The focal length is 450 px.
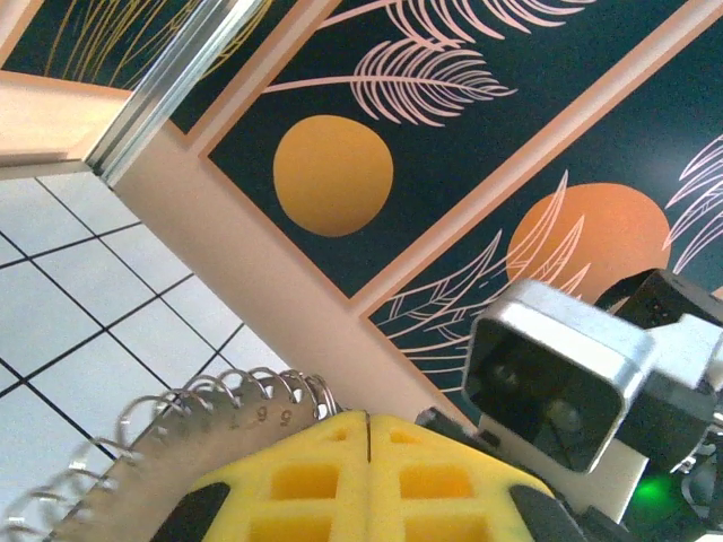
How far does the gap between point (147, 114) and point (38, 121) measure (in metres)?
0.150

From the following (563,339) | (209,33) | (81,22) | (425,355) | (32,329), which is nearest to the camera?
(563,339)

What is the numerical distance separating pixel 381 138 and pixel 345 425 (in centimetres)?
59.5

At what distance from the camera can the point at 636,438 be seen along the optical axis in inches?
4.78

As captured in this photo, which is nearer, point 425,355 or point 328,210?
point 328,210

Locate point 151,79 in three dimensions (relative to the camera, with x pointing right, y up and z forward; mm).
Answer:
(-286, 267, 611)

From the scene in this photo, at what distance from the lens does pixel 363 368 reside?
747 mm

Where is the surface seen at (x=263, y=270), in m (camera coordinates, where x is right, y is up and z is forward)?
(-0.152, 0.005, 0.713)

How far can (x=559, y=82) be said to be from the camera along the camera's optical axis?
0.588 metres

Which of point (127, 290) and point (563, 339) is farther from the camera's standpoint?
point (127, 290)

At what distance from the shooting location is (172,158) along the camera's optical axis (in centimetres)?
67.6

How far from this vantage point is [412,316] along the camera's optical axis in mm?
712

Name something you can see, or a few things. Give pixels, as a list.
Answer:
- keyring (215,407)

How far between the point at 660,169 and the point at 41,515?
0.764m

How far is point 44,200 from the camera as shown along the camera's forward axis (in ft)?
1.661

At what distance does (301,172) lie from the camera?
2.172 ft

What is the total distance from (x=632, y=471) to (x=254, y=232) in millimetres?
630

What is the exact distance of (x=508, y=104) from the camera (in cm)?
60.4
